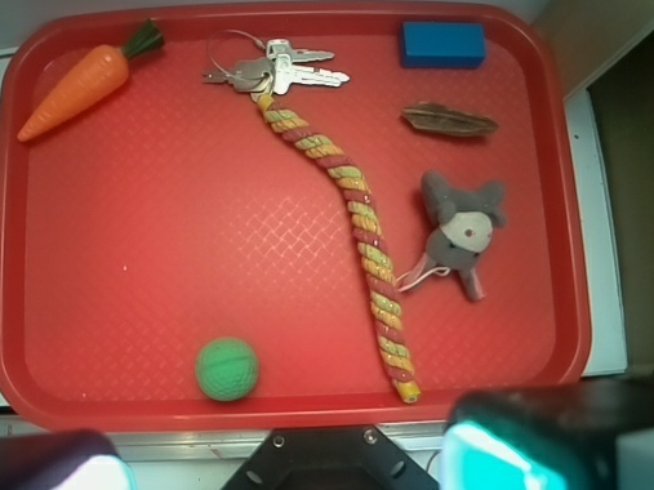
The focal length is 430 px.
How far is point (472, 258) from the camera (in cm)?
26.3
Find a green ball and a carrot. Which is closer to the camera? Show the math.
Green ball: at (225, 369), depth ≈ 24.4 cm
Carrot: at (75, 89), depth ≈ 27.8 cm
Comparison: 24.4 < 27.8
Closer: green ball
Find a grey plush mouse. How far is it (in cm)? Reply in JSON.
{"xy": [463, 228], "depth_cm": 25.6}
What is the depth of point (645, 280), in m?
0.274
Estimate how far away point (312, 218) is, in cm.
28.8
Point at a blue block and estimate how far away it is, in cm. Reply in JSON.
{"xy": [443, 43], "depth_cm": 29.1}
